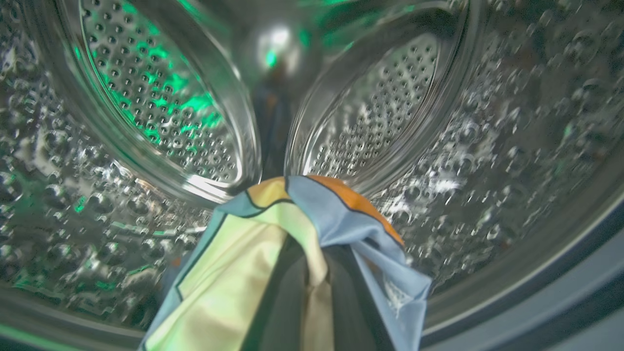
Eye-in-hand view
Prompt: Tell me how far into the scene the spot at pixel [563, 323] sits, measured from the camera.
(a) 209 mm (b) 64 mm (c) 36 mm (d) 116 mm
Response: d

